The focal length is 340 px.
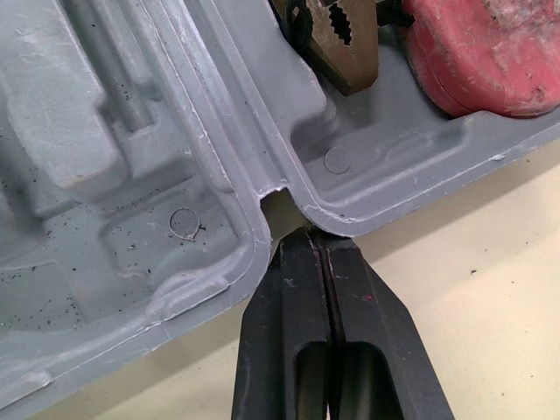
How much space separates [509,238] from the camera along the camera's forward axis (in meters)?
0.106

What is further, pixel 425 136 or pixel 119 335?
pixel 425 136

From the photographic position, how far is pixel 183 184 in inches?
3.60

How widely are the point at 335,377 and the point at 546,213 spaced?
0.091m

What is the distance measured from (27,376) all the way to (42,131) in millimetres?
54

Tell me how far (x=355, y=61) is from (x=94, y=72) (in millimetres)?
64

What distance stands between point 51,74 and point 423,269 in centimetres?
11.1

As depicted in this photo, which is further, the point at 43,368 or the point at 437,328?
the point at 437,328

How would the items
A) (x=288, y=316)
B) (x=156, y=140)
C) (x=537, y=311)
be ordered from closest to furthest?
(x=288, y=316), (x=156, y=140), (x=537, y=311)

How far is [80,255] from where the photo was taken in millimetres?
90

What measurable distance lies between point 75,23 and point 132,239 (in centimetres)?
5.5

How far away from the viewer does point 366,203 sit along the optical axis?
0.281 ft

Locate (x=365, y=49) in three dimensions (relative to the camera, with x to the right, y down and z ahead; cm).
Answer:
(2.2, -4.2, 8.8)

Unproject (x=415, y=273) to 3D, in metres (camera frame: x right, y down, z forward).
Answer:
(0.040, 0.019, 0.103)

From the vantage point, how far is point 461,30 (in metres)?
0.086

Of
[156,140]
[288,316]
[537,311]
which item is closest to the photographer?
[288,316]

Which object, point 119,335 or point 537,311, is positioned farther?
point 537,311

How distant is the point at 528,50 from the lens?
0.088 metres

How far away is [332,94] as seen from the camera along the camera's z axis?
9.8 cm

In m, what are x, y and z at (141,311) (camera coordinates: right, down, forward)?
(-0.031, 0.022, 0.076)

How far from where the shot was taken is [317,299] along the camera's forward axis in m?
0.066

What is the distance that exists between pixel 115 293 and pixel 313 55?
8.2 cm

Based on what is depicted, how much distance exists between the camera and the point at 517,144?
0.091 metres
